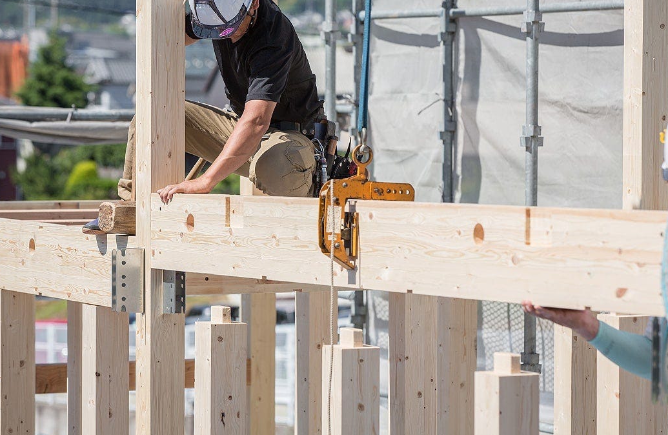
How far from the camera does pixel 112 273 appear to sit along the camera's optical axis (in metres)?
8.25

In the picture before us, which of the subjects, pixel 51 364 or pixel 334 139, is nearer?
pixel 334 139

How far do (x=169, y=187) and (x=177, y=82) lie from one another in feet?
1.96

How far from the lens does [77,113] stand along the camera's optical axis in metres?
16.7

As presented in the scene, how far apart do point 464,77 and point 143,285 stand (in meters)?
6.54

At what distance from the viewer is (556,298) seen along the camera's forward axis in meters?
5.20

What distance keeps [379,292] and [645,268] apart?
10.9 m

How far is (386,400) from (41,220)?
503 cm

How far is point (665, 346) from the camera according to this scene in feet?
16.4

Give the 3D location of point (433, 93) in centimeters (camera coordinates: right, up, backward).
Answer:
(76, 95, -1484)

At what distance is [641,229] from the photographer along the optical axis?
486 centimetres

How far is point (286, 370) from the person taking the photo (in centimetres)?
2809

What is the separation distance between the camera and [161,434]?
8039 mm

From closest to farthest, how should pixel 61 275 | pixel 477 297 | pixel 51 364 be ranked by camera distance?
pixel 477 297 → pixel 61 275 → pixel 51 364

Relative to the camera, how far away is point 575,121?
1337cm

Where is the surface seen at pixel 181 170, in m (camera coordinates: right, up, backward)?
(-0.66, 0.20, -8.32)

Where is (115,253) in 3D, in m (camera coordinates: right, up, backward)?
(-0.93, -0.15, -8.27)

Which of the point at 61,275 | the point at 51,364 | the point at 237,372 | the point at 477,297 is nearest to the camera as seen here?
the point at 477,297

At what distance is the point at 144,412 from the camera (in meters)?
8.08

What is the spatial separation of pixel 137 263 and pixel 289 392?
17373 millimetres

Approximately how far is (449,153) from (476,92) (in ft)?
1.65

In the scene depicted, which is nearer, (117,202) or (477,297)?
(477,297)
